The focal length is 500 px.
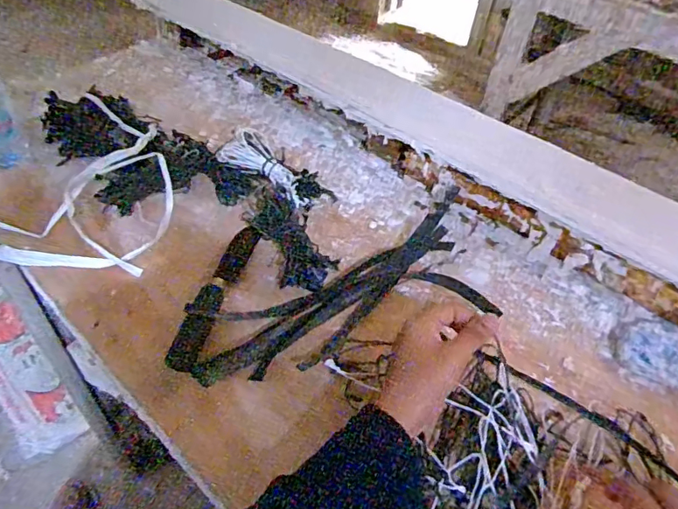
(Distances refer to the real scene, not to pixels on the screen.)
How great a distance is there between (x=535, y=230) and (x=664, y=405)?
219 millimetres

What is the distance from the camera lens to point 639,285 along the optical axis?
1.819ft

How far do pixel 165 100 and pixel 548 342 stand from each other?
2.014 feet

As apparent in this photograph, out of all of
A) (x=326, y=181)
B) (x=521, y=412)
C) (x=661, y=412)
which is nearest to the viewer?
(x=521, y=412)

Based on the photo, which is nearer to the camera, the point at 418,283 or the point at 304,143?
the point at 418,283

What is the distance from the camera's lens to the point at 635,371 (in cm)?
50.8

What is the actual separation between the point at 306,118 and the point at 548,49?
92.8cm

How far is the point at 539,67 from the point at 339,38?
55.73 inches

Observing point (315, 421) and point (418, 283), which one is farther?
point (418, 283)

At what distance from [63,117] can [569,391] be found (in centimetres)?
67.4

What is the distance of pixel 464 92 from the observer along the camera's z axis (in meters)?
2.44

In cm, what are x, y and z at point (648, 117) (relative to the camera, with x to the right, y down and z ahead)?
(126.0, -55.9, 212.7)

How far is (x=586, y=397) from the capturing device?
0.49 meters

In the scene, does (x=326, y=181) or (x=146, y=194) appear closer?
(x=146, y=194)

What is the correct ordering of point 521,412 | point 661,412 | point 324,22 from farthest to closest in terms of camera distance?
point 324,22
point 661,412
point 521,412

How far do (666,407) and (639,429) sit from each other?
0.149 feet

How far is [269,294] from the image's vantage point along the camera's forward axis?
1.710 ft

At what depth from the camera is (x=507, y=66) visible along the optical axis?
146.1cm

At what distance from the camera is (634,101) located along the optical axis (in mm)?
2125

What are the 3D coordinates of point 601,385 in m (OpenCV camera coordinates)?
(0.254, 0.127, 0.500)

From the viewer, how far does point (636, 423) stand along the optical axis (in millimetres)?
472

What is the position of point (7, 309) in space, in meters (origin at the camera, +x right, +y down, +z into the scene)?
(-0.879, 0.145, 1.265)

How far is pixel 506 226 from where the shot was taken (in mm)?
636
